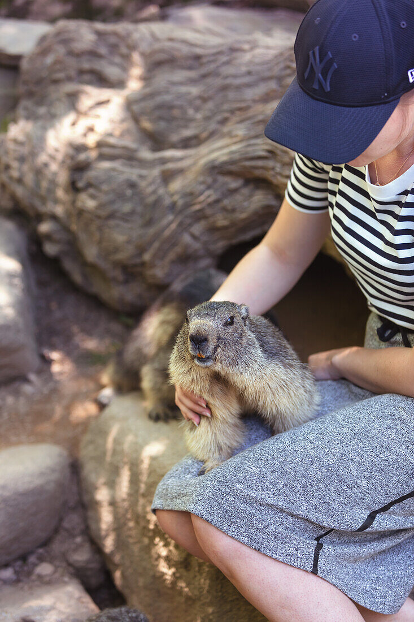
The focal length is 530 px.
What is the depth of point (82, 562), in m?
2.963
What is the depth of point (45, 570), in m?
2.809
